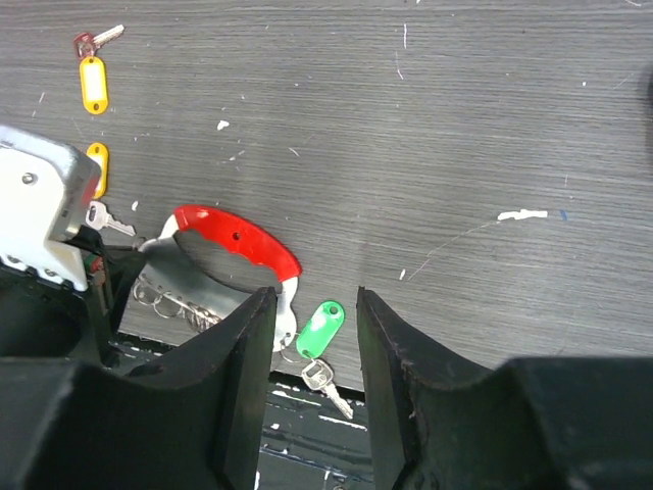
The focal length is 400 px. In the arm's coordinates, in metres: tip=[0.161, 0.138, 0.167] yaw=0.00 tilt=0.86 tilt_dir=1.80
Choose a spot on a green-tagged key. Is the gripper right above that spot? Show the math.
Green-tagged key: at (328, 319)
Going straight down, the gripper lands at: (372, 265)
Offset right in the image ≈ -0.033 m
Offset up in the image ≈ -0.042 m
Image right, in the arm's axes = (cos(yaw), sin(yaw)) = (cos(0.00), sin(0.00)) = (1.000, 0.000)
Image up, in the arm's axes = (-sin(yaw), cos(yaw)) = (0.000, 1.000)
Move = offset right * image right + offset up * image up = -0.033 * (1.000, 0.000) + (-0.042) * (0.000, 1.000) = (-0.033, -0.042) m
New position = tip + move = (0.161, 0.138) + (-0.033, -0.042) = (0.128, 0.096) m
Distance to move = sqrt((-0.033)^2 + (-0.042)^2) = 0.053 m
Lined up (within 0.02 m)? 0.053 >= 0.02, so no
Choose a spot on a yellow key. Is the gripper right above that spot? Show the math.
Yellow key: at (92, 66)
Going straight down, the gripper lands at: (372, 265)
Offset right in the image ≈ -0.239 m
Offset up in the image ≈ 0.169 m
Image right, in the arm's axes = (cos(yaw), sin(yaw)) = (cos(0.00), sin(0.00)) = (1.000, 0.000)
Image up, in the arm's axes = (-sin(yaw), cos(yaw)) = (0.000, 1.000)
Move = offset right * image right + offset up * image up = -0.239 * (1.000, 0.000) + 0.169 * (0.000, 1.000) = (-0.239, 0.169) m
New position = tip + move = (0.161, 0.138) + (-0.239, 0.169) = (-0.078, 0.307) m
Distance to move = sqrt((-0.239)^2 + 0.169^2) = 0.293 m
Lined up (within 0.02 m)? 0.293 >= 0.02, so no
